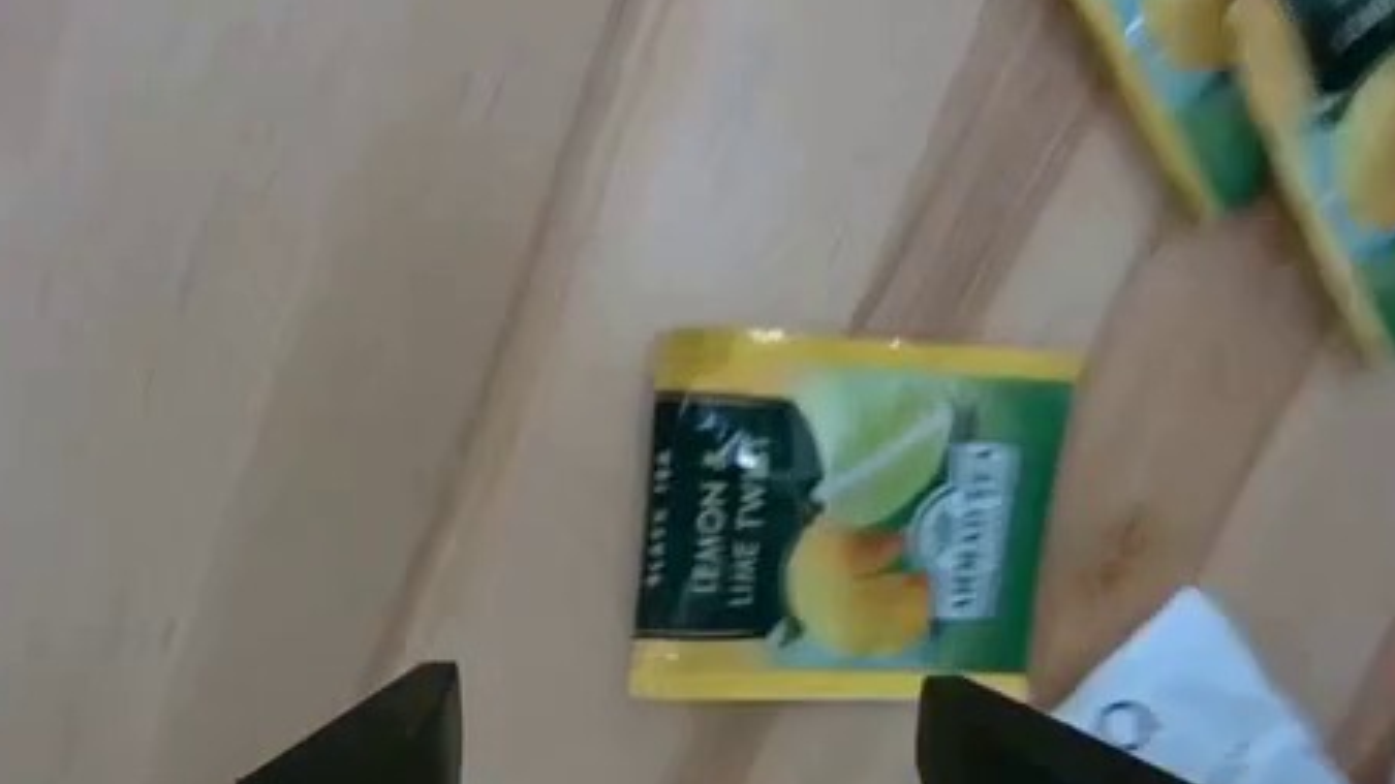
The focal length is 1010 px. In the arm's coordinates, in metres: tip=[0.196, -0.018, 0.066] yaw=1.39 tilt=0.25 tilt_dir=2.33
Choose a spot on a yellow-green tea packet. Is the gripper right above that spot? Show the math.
Yellow-green tea packet: at (857, 453)
Going straight down, the gripper lands at: (608, 583)
Offset right in the picture: about 0.045 m
Offset up in the picture: about 0.023 m
Picture right, in the arm's axes = (cos(yaw), sin(yaw)) = (cos(1.39), sin(1.39)) = (0.180, 0.984)
Picture up, in the arm's axes = (-sin(yaw), cos(yaw)) = (-0.984, 0.180)
Move = offset right * picture right + offset up * picture up = 0.045 * (0.180, 0.984) + 0.023 * (-0.984, 0.180) = (-0.015, 0.048) m
New position = tip + move = (0.196, -0.018) + (-0.015, 0.048) = (0.181, 0.030) m
Length of the move = sqrt((-0.015)^2 + 0.048^2) = 0.050 m
Lined up (within 0.02 m)? 0.050 >= 0.02, so no
